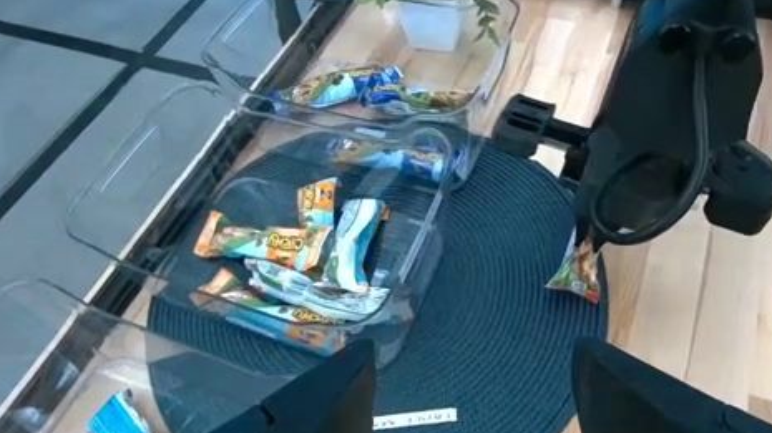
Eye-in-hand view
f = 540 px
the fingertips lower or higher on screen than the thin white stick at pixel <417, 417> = Higher
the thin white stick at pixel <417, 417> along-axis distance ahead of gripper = 23.5 cm
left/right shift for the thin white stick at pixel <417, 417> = Left 1.9 cm
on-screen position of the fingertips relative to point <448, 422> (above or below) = Above
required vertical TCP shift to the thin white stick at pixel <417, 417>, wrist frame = Down 17.8 cm
